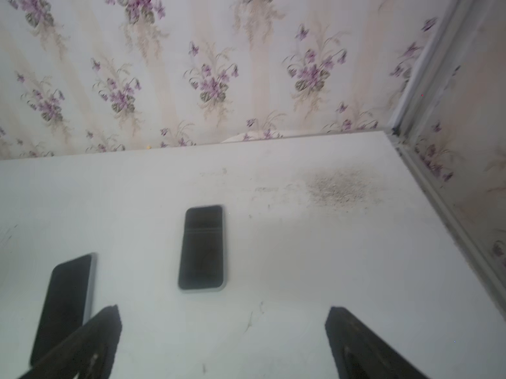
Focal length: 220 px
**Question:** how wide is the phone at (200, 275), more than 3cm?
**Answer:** Yes.

